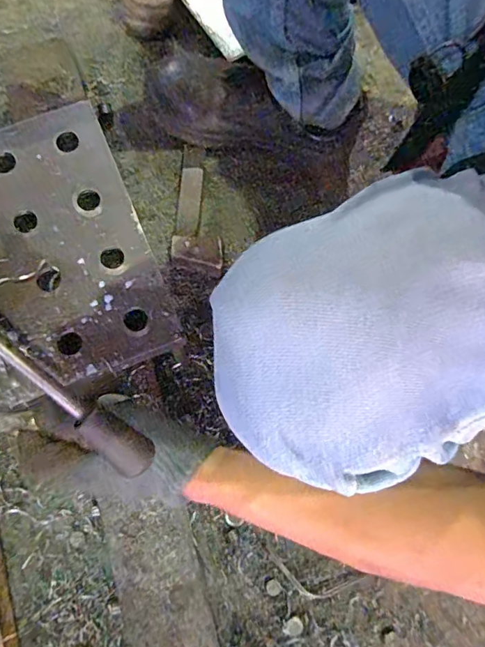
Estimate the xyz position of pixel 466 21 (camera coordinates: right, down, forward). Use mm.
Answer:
(163, -221, 379)

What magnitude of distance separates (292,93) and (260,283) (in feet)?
1.38

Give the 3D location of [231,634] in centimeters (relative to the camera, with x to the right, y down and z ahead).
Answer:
(-1.3, 36.1, 54.1)

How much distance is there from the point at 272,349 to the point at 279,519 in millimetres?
172

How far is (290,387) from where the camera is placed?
0.18 metres

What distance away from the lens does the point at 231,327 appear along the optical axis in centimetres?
19.4

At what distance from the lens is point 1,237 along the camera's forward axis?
514 mm

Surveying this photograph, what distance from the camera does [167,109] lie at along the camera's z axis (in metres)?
0.63

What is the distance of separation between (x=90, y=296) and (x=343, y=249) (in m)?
0.38

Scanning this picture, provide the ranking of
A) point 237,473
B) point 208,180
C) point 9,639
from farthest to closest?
point 208,180 > point 9,639 > point 237,473

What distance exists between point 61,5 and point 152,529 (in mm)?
732

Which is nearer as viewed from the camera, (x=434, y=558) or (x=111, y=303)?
(x=434, y=558)

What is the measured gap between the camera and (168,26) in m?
0.68

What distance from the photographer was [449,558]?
0.859 feet

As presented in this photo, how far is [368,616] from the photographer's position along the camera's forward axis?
0.57m

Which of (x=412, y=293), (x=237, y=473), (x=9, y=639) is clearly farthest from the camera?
(x=9, y=639)

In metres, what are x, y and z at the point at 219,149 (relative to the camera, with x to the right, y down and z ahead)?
(-0.033, -0.226, 0.637)

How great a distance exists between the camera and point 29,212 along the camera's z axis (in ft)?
1.73

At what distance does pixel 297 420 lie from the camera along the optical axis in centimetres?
18.0

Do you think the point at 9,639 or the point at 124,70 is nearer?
the point at 9,639

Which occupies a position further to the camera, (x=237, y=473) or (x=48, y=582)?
(x=48, y=582)

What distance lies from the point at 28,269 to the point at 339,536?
40.9 cm

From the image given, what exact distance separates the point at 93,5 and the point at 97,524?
727mm
